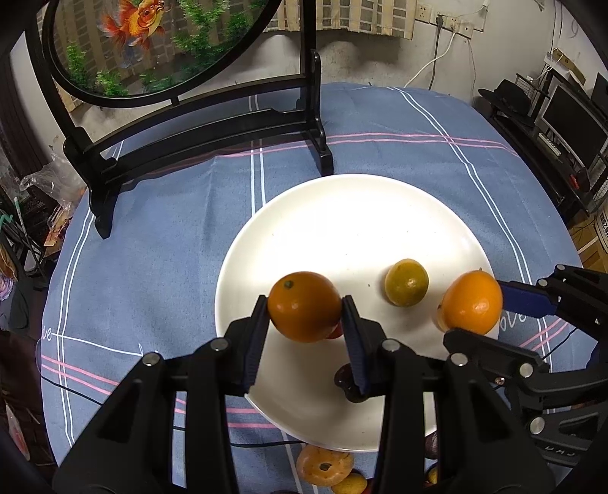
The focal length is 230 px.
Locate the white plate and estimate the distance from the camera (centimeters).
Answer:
(342,213), 23.6 centimeters

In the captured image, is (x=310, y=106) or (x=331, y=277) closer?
(x=331, y=277)

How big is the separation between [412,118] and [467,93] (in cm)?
97.0

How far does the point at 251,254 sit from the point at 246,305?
46mm

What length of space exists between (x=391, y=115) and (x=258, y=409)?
1.426 ft

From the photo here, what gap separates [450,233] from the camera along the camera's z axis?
21.0 centimetres

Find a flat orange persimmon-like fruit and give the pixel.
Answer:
(324, 464)

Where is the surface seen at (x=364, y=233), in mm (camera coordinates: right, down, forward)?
(62, -8, 230)

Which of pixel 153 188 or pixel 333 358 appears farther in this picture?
pixel 153 188

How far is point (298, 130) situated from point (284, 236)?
0.170 metres

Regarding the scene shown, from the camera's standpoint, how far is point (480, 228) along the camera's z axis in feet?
0.749

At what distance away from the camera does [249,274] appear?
20.1 cm

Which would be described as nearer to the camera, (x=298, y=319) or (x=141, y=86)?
(x=298, y=319)

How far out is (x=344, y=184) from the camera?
0.775 ft

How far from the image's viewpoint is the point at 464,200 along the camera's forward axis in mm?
249

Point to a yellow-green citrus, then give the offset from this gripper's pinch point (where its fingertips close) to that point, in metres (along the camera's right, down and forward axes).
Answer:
[407, 283], offset (0.082, -0.001, 0.040)

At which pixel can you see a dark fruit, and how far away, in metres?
[346, 380], 0.143 metres

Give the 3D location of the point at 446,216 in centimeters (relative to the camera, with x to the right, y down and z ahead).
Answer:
(15.1, -2.6, 21.3)

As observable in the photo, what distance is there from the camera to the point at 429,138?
308mm

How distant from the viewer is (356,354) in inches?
3.30

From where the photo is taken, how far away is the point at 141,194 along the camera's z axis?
0.928 ft
